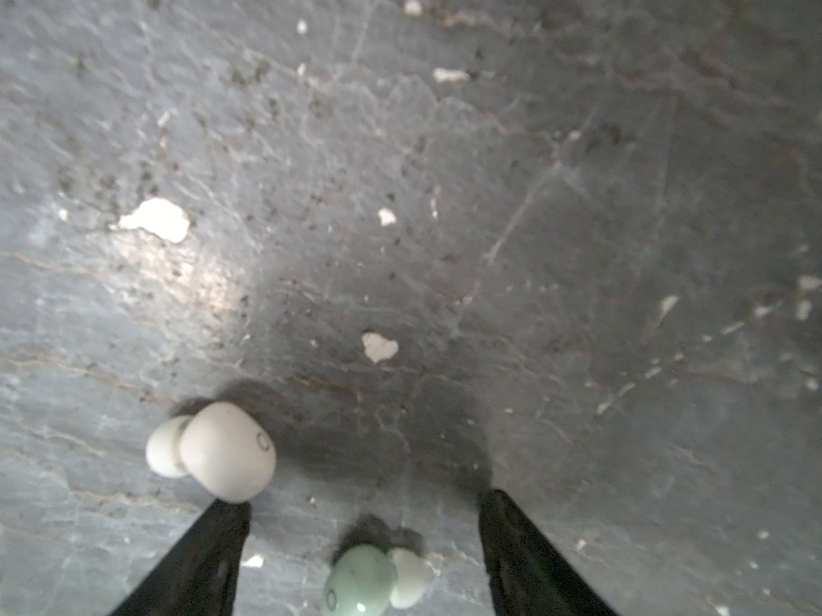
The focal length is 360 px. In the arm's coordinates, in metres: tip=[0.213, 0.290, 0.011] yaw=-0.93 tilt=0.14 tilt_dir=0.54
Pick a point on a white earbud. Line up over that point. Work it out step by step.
White earbud: pixel (218, 445)
Going straight down, the gripper lands at: (362, 498)
Offset right in the image ≈ -0.030 m
Offset up in the image ≈ 0.028 m
Image right, in the arm's axes = (cos(yaw), sin(yaw)) = (cos(-0.93), sin(-0.93)) = (0.598, -0.802)
Image up, in the arm's axes = (-sin(yaw), cos(yaw)) = (0.802, 0.598)
Move = offset right * image right + offset up * image up = -0.030 * (0.598, -0.802) + 0.028 * (0.802, 0.598) = (0.005, 0.041) m
Target = tip + move = (0.213, 0.290) + (0.005, 0.041) = (0.218, 0.331) m
Length of the move = sqrt(0.005^2 + 0.041^2) = 0.041 m
Lined up to begin with (within 0.02 m)? 0.041 >= 0.02, so no
